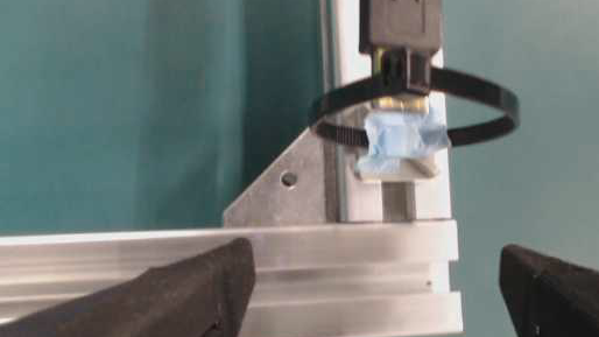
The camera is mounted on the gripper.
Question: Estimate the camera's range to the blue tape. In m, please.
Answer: 0.184m

